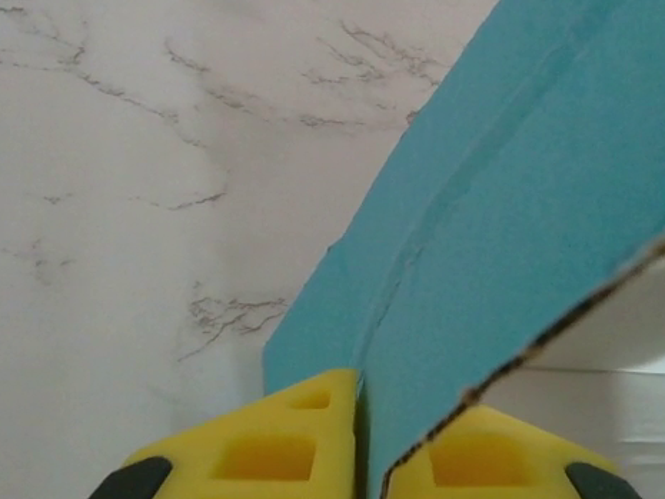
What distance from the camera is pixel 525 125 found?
0.189 ft

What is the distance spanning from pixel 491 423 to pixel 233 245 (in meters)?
0.106

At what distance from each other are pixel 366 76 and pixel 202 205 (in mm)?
121

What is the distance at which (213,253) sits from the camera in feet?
0.521

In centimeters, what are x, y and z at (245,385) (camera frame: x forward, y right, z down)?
(14.0, -2.1, 3.3)

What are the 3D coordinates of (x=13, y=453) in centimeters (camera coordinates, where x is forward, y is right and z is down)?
(11.1, -6.1, 3.9)

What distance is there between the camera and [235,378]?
0.140 m

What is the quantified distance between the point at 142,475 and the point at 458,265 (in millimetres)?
42

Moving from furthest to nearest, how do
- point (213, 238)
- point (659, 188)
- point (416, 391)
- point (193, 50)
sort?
1. point (193, 50)
2. point (213, 238)
3. point (416, 391)
4. point (659, 188)

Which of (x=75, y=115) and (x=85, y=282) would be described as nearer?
(x=85, y=282)

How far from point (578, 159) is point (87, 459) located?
11.0 cm

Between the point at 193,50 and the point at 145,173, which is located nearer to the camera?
the point at 145,173

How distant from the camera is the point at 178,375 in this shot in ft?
0.441

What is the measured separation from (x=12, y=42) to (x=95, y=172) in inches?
2.07

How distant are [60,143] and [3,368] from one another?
0.065m

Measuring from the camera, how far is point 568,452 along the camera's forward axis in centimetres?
6.6

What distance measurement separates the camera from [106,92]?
6.88 inches

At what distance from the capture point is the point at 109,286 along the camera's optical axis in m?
0.139

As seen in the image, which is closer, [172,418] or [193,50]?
[172,418]

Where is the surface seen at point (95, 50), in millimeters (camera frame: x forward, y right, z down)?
(183, -77, -64)

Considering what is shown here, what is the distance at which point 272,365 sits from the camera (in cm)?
13.5

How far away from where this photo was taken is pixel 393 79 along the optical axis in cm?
26.3

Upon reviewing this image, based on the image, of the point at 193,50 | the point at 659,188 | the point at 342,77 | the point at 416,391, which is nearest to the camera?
the point at 659,188
